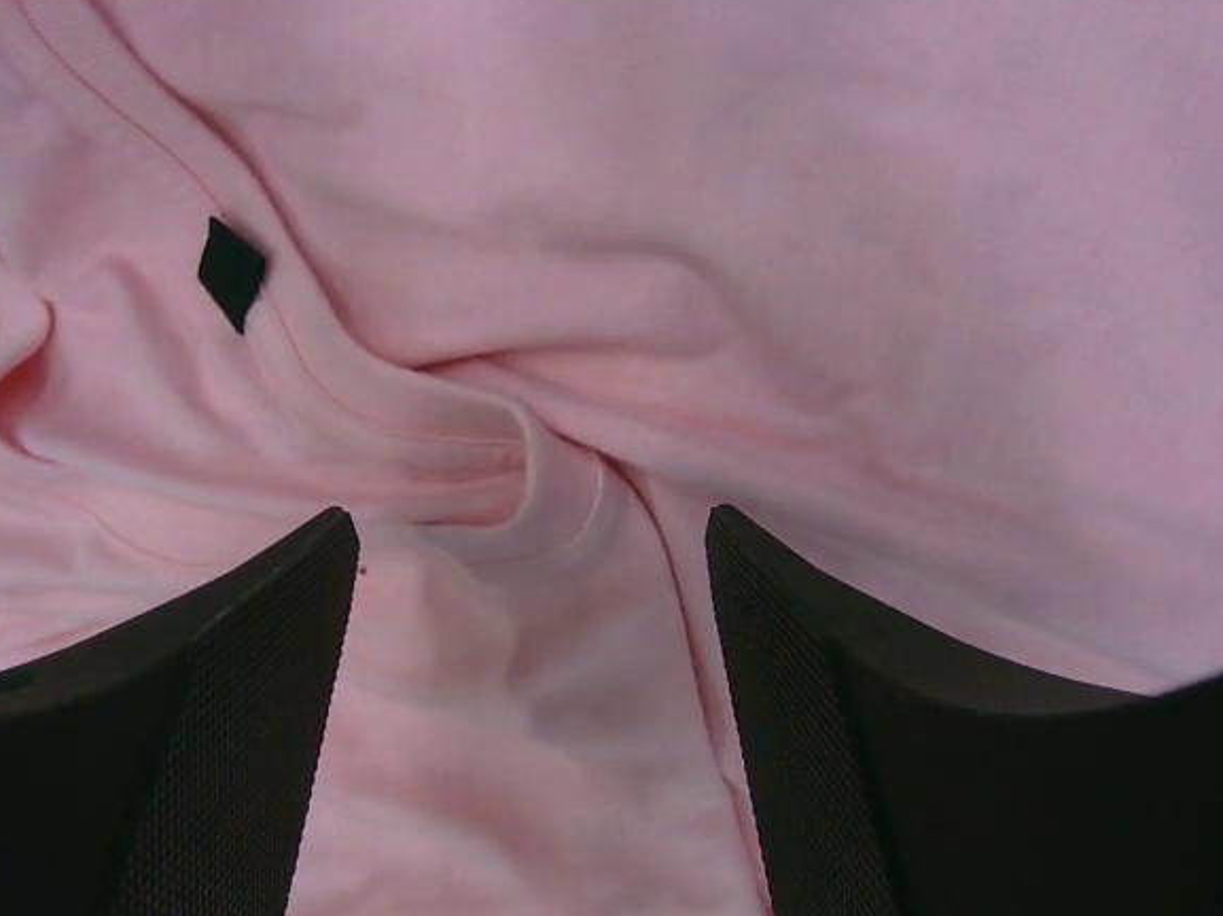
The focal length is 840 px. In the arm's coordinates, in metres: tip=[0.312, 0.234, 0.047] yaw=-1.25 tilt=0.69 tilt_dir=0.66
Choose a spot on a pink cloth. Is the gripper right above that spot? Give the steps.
Pink cloth: at (814, 215)
Where the gripper would land: (570, 477)
Offset right in the picture ≈ 0.047 m
Offset up in the picture ≈ 0.053 m
Picture right, in the arm's axes = (cos(yaw), sin(yaw)) = (cos(-1.25), sin(-1.25)) = (0.315, -0.949)
Picture up, in the arm's axes = (-sin(yaw), cos(yaw)) = (0.949, 0.315)
Move = offset right × picture right + offset up × picture up = 0.047 × (0.315, -0.949) + 0.053 × (0.949, 0.315) = (0.065, -0.028) m
New position = tip + move = (0.312, 0.234) + (0.065, -0.028) = (0.377, 0.206) m
Distance to move = √(0.065² + (-0.028)²) = 0.071 m
Lined up (within 0.02 m)? 0.071 ≥ 0.02, so no
